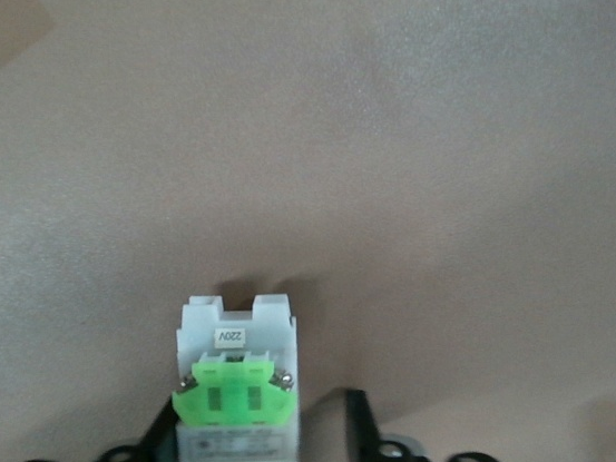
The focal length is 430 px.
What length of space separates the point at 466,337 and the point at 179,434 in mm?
102

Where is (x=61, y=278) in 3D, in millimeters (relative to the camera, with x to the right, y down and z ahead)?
(-84, 16, 144)

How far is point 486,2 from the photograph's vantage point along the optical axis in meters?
0.14

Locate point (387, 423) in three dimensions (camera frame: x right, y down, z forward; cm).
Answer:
(2.9, 7.1, 15.7)

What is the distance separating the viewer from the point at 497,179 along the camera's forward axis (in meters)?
0.14

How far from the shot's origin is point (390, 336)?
0.15m

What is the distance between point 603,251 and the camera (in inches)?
5.92

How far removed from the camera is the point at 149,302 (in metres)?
0.15

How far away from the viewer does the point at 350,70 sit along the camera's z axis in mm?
138

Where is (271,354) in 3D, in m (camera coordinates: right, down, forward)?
(-0.011, 0.038, 0.132)

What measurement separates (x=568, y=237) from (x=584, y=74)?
0.174ft

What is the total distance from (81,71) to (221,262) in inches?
2.91

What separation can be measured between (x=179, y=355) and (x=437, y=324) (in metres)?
0.09

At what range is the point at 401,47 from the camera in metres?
0.14

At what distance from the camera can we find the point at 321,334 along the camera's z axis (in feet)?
0.49

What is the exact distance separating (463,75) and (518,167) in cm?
3.5

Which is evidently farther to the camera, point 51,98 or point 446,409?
point 446,409

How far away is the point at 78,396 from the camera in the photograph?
0.15 meters

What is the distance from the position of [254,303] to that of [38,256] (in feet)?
0.25
